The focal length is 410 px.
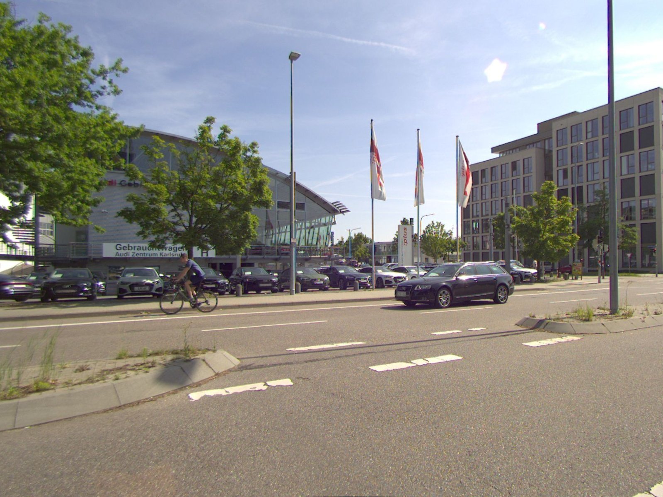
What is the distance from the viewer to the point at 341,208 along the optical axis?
41.8m

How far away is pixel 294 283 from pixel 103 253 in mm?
19676

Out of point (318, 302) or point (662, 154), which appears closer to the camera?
point (318, 302)

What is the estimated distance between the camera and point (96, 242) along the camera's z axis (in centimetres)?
3188

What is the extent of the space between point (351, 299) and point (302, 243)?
2302 cm

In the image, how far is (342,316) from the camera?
408 inches

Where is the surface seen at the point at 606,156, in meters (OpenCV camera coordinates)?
(6.41, -2.07, 9.17)

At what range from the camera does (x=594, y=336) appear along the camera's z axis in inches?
280

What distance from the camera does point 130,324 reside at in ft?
31.9

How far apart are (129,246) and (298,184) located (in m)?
15.5

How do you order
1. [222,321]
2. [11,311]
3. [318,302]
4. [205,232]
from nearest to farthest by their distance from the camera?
[222,321] < [11,311] < [318,302] < [205,232]

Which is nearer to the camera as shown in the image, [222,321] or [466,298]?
[222,321]

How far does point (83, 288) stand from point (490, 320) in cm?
1609

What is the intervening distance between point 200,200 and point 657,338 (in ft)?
45.9

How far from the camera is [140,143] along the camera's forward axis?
52.2 ft

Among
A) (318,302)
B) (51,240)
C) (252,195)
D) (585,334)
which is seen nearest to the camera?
(585,334)

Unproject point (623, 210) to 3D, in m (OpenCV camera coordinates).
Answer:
(46.47, -5.79, 62.52)

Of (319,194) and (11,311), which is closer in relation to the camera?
(11,311)

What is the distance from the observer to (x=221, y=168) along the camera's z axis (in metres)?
18.9

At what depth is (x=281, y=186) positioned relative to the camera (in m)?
41.4

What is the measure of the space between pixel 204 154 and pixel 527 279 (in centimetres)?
2134

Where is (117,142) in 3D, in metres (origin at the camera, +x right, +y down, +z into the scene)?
(-7.82, -3.73, 15.48)

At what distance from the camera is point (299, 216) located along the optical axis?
4815 cm
